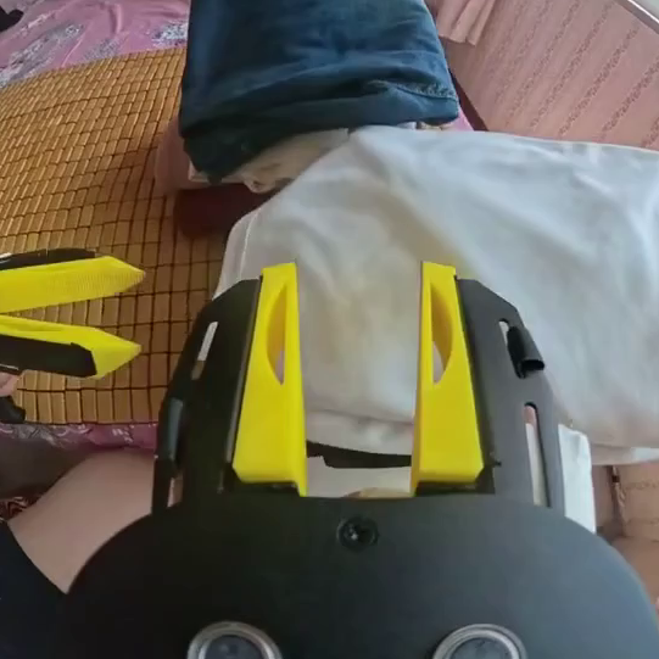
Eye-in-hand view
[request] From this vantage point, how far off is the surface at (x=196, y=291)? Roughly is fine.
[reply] 36 cm
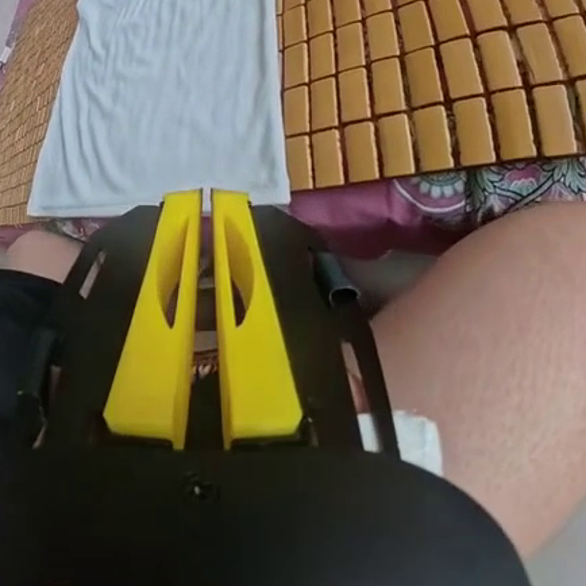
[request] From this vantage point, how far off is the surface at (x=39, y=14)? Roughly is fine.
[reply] 67 cm
